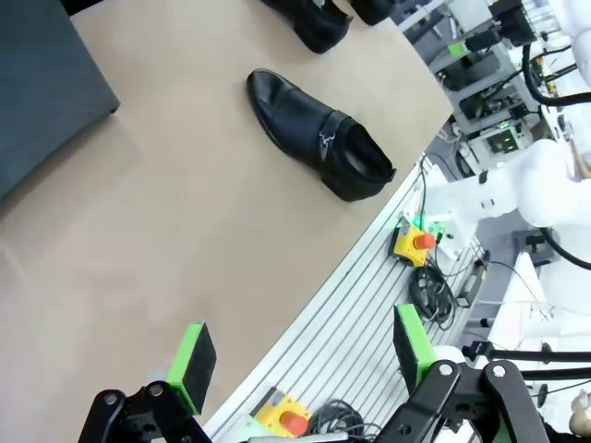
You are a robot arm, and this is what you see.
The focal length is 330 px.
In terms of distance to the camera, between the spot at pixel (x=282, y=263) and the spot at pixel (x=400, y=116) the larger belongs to the spot at pixel (x=400, y=116).
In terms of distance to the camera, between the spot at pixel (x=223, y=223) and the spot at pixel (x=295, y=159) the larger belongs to the spot at pixel (x=295, y=159).
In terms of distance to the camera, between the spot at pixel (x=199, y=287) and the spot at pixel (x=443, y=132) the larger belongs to the spot at pixel (x=443, y=132).
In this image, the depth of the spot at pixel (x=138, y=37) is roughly 423 millimetres.
